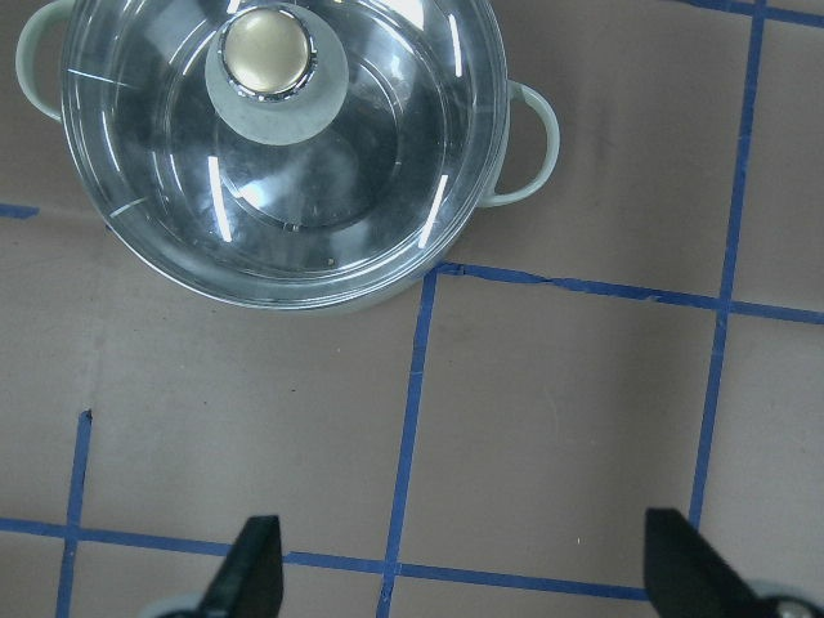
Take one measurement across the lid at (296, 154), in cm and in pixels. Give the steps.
True size ≈ 23.1 cm
Opposite edges: (75, 154), (500, 154)
Size in the image = 500 - 75 = 425 px
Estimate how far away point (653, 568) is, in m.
0.14
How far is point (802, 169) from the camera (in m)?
0.48
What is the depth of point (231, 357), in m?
0.46
